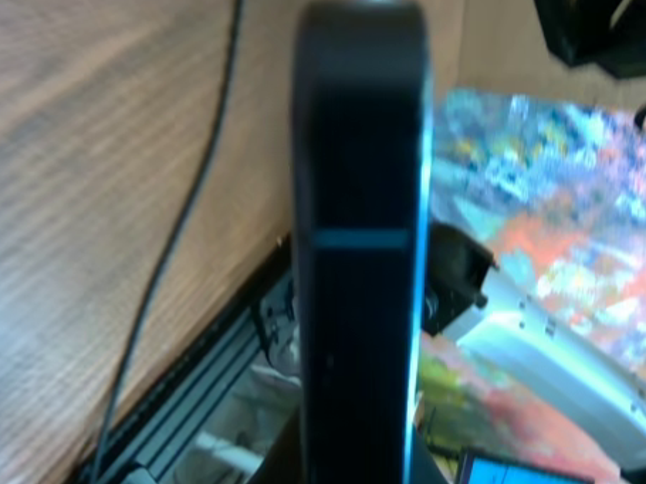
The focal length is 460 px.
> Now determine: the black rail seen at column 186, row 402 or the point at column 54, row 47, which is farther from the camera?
the black rail seen at column 186, row 402
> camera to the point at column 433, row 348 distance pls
1375 mm
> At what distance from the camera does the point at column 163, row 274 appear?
302 mm
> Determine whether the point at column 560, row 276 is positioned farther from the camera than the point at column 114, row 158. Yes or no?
yes
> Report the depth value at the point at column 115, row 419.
292 mm
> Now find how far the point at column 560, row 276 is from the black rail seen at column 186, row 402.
914 mm
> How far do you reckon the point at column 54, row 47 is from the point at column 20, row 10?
18 mm
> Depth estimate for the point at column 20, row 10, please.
195 mm
